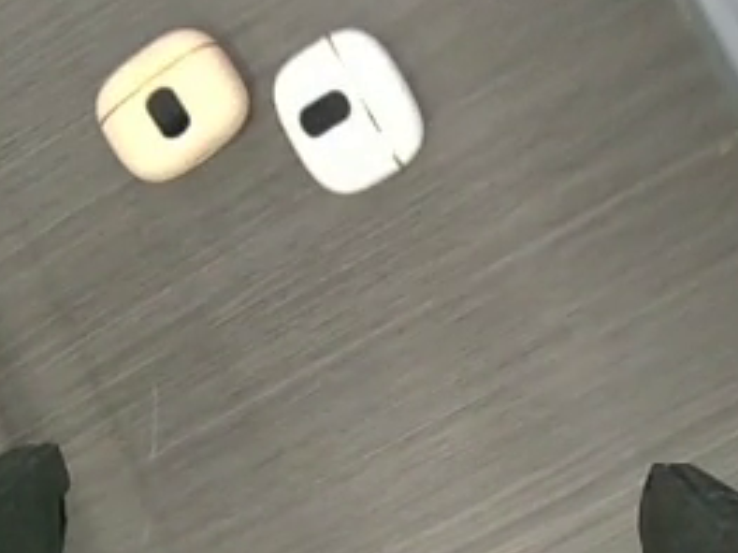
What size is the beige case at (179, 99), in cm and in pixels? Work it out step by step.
Actual size ≈ 5.1 cm
Edge pixels: (113, 144), (232, 65)
Apparent size = √((232 - 113)² + (144 - 65)²) = 143 px
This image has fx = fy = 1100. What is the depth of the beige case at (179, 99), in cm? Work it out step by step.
Distance = focal length · actual size / apparent size = 1100 · 5.1 / 143 = 39.2 cm
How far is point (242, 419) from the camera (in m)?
0.41
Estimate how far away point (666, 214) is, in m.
0.38
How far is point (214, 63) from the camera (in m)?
0.39
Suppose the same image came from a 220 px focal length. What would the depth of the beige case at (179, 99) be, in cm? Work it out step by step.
Distance = focal length · actual size / apparent size = 220 · 5.1 / 143 = 7.8 cm
